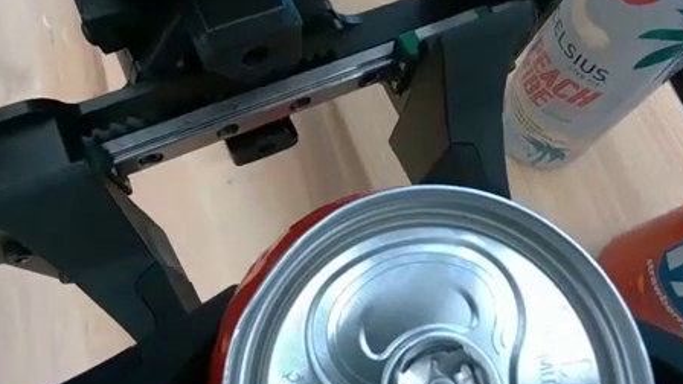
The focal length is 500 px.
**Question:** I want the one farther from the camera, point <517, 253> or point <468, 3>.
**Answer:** point <468, 3>

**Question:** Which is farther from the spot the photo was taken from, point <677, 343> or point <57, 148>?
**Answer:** point <57, 148>

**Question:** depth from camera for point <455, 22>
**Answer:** 12.1 cm

